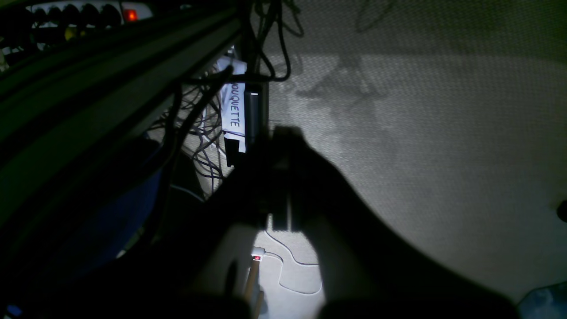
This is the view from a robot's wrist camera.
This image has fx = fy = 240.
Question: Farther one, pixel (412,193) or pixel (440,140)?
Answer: pixel (412,193)

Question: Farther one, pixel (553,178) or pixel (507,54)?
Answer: pixel (553,178)

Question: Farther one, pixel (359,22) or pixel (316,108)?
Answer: pixel (316,108)

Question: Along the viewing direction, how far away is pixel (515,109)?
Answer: ~56.5 cm

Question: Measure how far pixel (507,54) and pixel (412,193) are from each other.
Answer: ~39.7 cm

